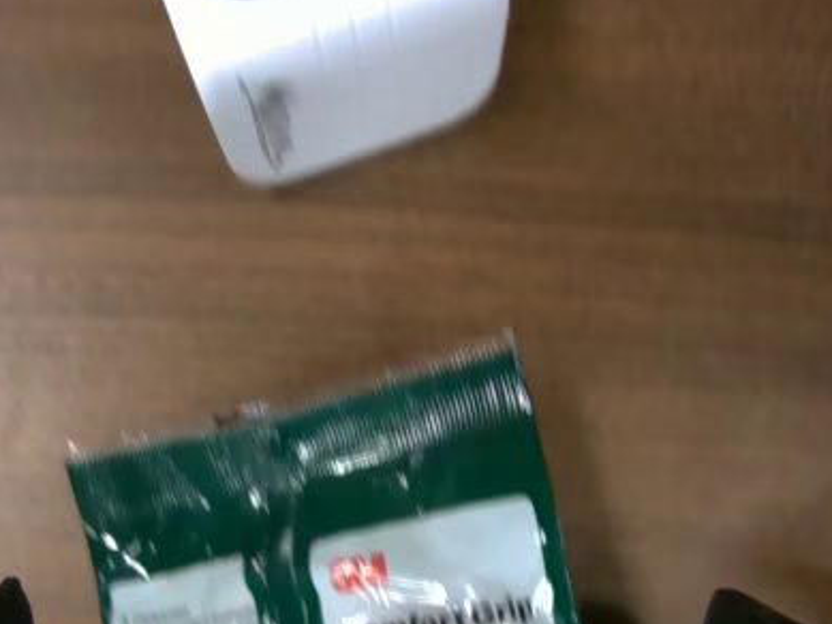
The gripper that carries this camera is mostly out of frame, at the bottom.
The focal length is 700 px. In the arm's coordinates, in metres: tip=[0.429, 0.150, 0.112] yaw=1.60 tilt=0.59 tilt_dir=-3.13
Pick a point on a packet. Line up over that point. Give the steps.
Packet: pixel (326, 539)
Where the gripper would land: (360, 556)
Error right in the picture ≈ -0.009 m
Error up in the picture ≈ 0.004 m
Picture right, in the arm's axes = (cos(yaw), sin(yaw)) = (cos(1.60), sin(1.60)) = (-0.029, 1.000)
Picture up, in the arm's axes = (-sin(yaw), cos(yaw)) = (-1.000, -0.029)
Move = error right × picture right + error up × picture up = -0.009 × (-0.029, 1.000) + 0.004 × (-1.000, -0.029) = (-0.004, -0.009) m
Target = tip + move = (0.429, 0.150) + (-0.004, -0.009) = (0.425, 0.141) m
Length of the move = √((-0.004)² + (-0.009)²) = 0.010 m
Lined up to begin with (within 0.02 m)? 0.010 < 0.02, so yes
